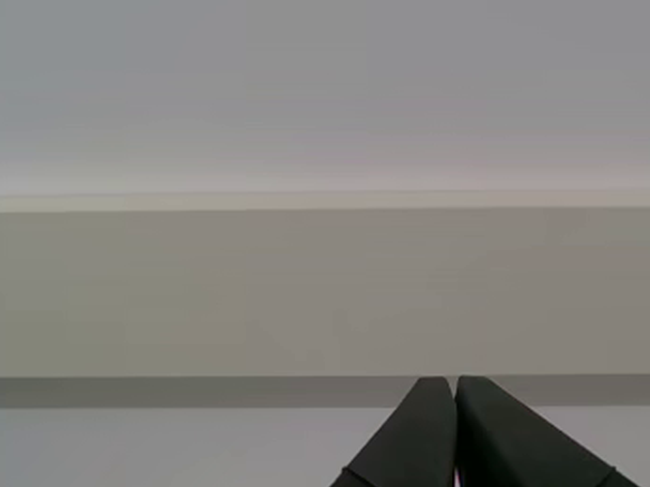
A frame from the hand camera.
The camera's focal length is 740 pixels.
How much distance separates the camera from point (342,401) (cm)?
49.3
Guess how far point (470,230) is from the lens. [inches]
17.5
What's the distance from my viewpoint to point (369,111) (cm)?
45.0
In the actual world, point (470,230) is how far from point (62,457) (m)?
0.324
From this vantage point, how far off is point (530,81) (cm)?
43.9
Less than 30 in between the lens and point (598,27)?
yes
